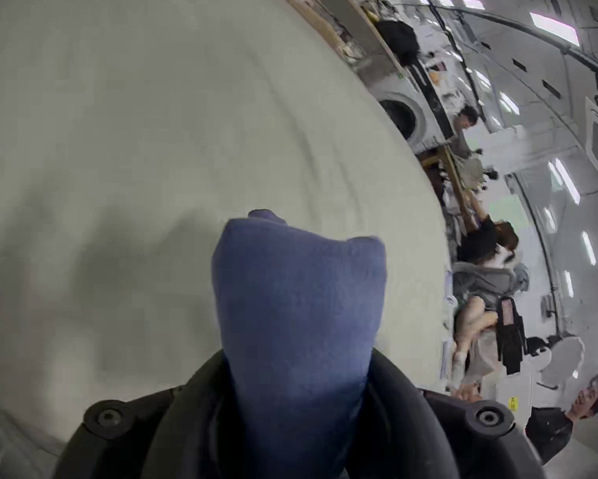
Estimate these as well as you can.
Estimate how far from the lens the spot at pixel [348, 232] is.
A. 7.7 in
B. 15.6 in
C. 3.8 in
B. 15.6 in

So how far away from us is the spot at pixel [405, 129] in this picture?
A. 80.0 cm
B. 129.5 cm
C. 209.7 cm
B. 129.5 cm

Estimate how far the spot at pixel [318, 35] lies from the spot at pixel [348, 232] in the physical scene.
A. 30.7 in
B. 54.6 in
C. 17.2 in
A. 30.7 in

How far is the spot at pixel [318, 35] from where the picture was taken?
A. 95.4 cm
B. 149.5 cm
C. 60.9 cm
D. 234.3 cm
C. 60.9 cm

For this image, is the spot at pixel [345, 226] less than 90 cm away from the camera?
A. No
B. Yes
B. Yes

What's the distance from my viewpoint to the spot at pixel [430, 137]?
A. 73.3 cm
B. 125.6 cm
B. 125.6 cm

